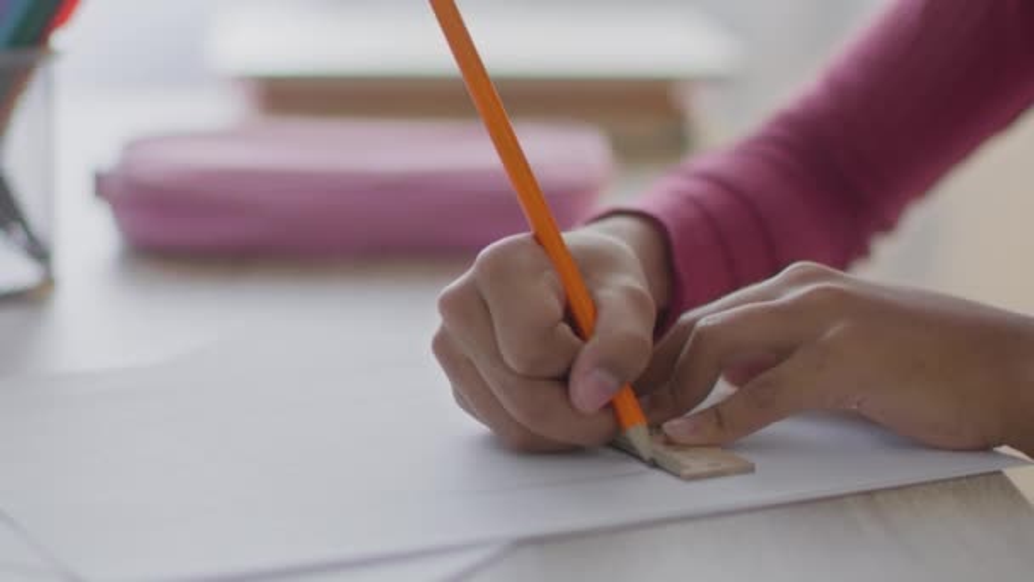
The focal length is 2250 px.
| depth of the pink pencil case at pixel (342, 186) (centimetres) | 91.2 |
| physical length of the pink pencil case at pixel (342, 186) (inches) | 8.1 |
